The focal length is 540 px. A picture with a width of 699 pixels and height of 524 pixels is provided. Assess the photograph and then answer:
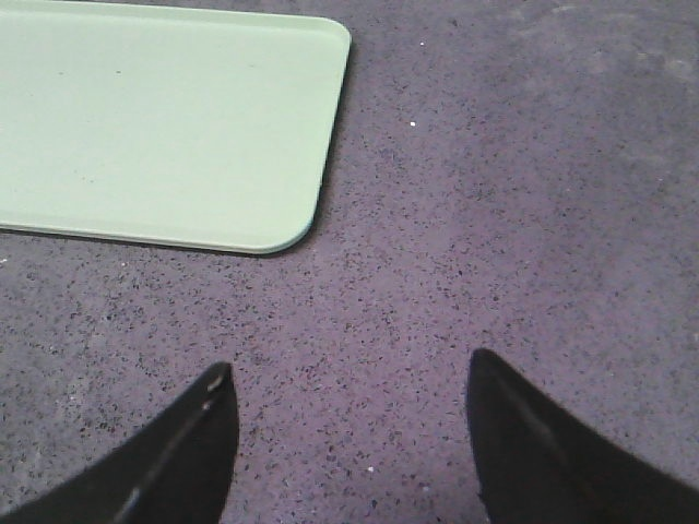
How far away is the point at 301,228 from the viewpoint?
1.140 feet

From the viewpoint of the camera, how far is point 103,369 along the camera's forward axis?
303mm

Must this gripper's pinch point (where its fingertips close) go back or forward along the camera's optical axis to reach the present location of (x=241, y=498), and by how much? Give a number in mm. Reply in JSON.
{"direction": "forward", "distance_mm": 145}

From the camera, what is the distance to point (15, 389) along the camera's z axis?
296 millimetres

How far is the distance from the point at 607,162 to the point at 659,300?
119 mm

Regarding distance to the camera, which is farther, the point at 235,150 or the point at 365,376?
the point at 235,150

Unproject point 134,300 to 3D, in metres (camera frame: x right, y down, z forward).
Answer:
(-0.129, 0.031, 0.330)

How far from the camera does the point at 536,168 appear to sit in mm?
396

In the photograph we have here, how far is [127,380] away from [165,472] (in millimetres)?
248

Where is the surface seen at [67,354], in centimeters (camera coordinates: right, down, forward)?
(-15.9, 6.0, 30.9)

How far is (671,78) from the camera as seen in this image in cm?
46.0

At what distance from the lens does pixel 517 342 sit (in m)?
0.31

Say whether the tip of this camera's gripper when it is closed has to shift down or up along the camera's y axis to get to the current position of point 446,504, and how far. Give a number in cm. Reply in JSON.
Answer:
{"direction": "down", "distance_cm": 9.0}

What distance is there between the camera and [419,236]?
1.175ft

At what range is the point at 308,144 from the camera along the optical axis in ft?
1.34

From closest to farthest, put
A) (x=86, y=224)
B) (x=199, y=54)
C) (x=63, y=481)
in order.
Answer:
(x=63, y=481)
(x=86, y=224)
(x=199, y=54)

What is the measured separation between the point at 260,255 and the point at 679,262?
0.27 meters

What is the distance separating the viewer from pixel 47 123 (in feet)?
1.39

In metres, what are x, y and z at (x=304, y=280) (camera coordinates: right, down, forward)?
(-0.027, 0.019, 0.338)

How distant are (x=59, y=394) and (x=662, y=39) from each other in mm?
556

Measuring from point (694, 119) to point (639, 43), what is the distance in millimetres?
105

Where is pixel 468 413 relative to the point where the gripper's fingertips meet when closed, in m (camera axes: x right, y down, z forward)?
(0.022, 0.002, -0.004)

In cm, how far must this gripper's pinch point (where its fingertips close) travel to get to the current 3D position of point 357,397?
18.2

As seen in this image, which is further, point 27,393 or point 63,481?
point 27,393

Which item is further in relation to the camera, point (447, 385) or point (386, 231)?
point (386, 231)

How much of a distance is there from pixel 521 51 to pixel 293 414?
37.8cm

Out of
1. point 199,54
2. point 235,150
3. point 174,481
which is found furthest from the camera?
point 199,54
